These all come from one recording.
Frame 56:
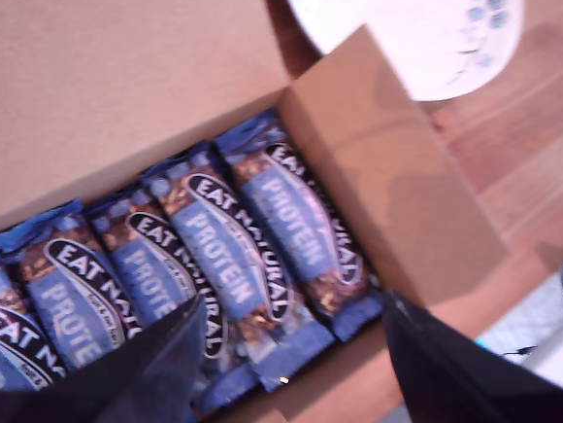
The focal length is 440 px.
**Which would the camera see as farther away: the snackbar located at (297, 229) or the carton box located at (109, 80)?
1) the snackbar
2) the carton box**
1) the snackbar

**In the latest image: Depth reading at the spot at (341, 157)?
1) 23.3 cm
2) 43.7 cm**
1) 23.3 cm

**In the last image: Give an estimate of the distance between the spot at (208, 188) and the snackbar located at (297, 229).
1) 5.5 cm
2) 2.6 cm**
1) 5.5 cm

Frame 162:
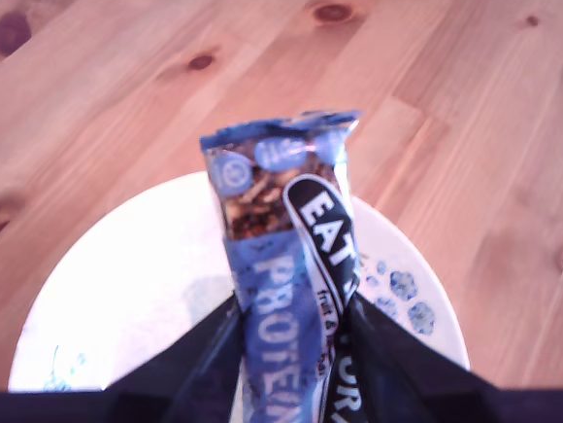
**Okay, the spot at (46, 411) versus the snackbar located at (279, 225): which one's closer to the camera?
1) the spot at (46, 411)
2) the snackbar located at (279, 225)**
1) the spot at (46, 411)

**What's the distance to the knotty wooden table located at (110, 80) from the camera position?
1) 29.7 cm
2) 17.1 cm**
1) 29.7 cm

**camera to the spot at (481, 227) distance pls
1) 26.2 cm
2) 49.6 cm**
1) 26.2 cm

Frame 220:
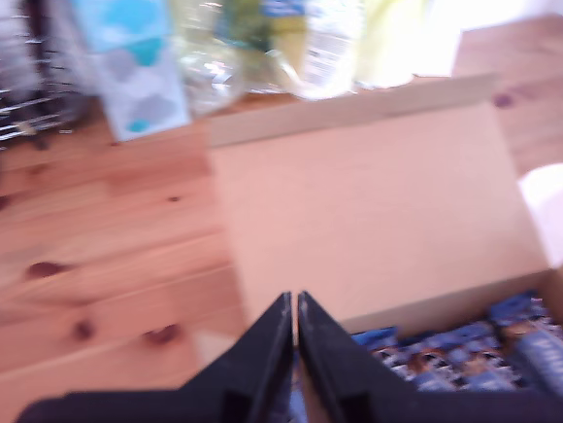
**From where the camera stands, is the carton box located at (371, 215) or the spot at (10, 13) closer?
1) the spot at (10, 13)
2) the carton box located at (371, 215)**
2) the carton box located at (371, 215)

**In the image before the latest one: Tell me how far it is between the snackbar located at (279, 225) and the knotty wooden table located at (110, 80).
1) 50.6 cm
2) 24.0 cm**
2) 24.0 cm

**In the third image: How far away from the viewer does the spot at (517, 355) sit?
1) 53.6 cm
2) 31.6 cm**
2) 31.6 cm

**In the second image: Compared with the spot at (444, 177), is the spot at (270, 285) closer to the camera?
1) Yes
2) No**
1) Yes

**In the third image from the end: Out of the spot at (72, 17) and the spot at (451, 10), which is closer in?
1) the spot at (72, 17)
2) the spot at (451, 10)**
1) the spot at (72, 17)

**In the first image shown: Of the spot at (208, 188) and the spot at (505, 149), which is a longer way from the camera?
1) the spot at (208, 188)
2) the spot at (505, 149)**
2) the spot at (505, 149)

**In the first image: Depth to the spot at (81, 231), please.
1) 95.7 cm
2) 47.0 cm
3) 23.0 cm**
3) 23.0 cm

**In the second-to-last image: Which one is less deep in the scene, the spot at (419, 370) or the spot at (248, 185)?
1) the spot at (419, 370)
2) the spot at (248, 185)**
1) the spot at (419, 370)

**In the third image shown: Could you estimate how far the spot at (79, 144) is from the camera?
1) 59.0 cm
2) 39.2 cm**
1) 59.0 cm

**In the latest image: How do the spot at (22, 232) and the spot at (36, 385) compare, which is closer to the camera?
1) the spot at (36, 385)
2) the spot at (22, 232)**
1) the spot at (36, 385)

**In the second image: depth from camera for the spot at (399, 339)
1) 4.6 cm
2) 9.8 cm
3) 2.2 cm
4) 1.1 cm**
2) 9.8 cm

